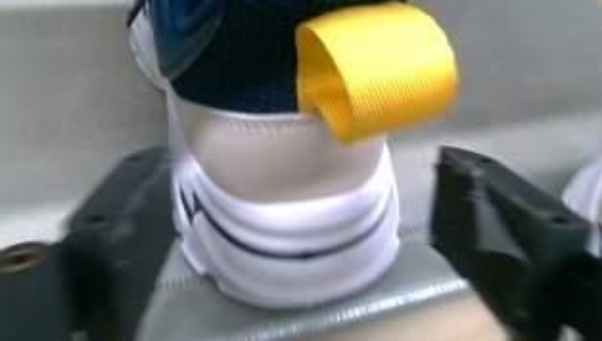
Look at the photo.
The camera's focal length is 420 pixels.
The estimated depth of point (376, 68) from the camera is 0.080 m.
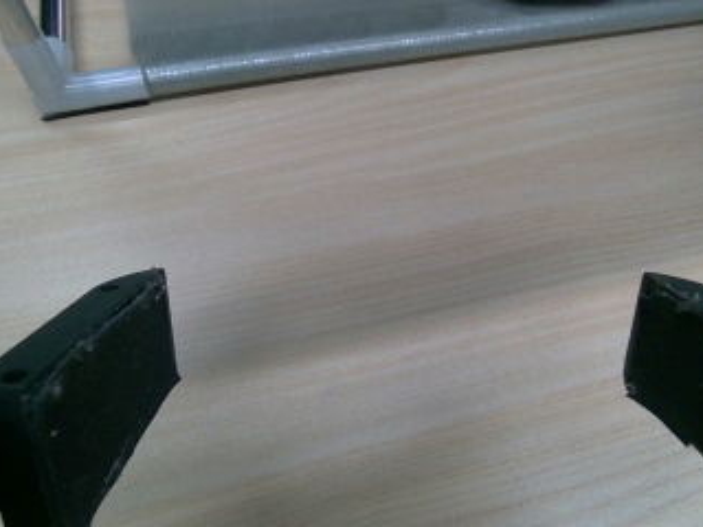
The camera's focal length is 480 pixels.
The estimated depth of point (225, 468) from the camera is 0.119 m.
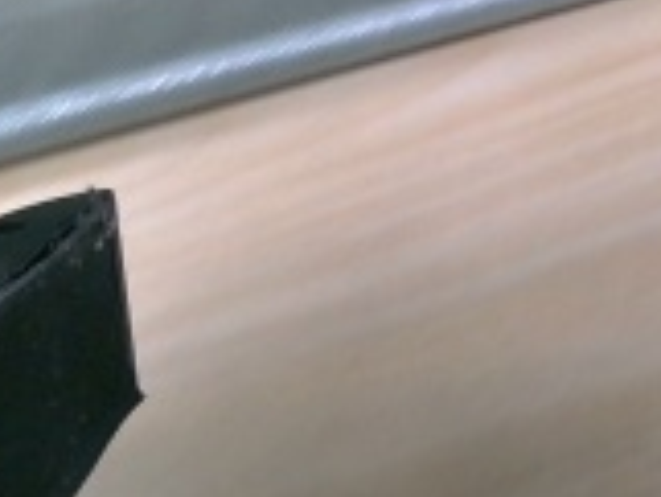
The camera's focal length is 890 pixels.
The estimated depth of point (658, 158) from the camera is 0.162 m.
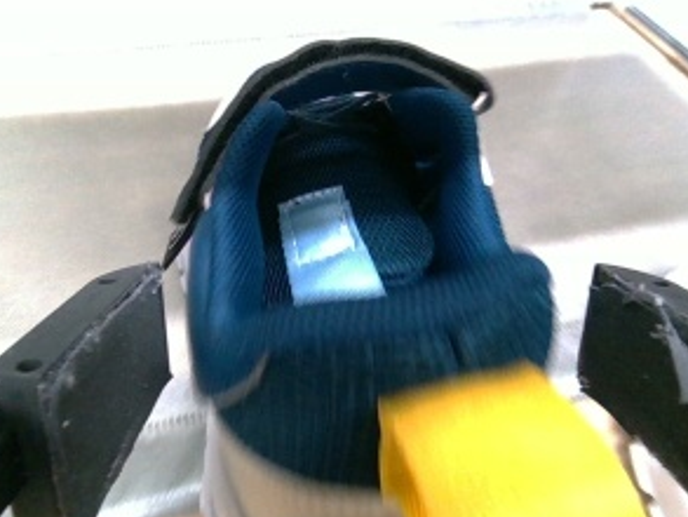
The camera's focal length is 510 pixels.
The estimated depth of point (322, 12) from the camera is 0.325 m.
